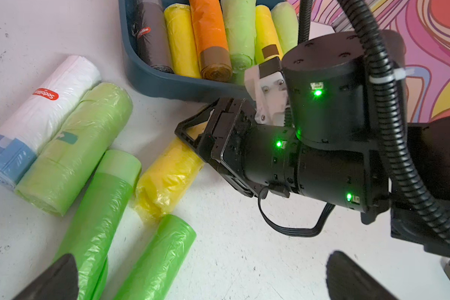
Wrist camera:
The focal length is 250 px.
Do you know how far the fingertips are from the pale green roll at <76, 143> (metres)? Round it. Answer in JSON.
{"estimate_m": 0.19}
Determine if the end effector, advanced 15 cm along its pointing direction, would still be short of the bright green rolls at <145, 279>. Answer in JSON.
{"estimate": false}
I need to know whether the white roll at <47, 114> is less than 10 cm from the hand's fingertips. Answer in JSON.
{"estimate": false}
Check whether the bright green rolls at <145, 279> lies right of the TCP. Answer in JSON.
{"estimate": false}
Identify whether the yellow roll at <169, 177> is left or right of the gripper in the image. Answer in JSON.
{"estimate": "left"}
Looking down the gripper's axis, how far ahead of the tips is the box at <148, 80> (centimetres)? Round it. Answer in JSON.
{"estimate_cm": 24}
